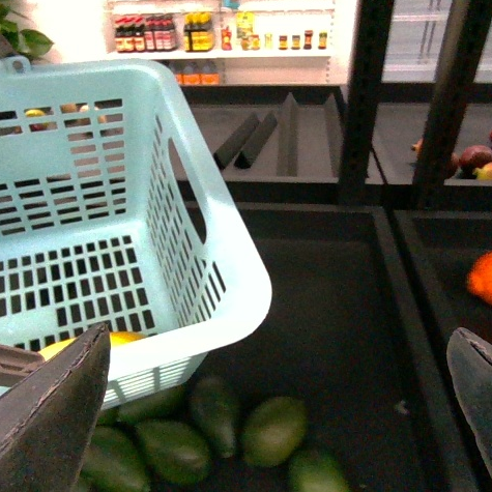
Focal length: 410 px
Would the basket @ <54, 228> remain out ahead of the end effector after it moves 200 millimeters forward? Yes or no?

yes

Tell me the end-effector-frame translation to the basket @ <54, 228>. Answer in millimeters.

225 to the left; 144 down; 337 forward

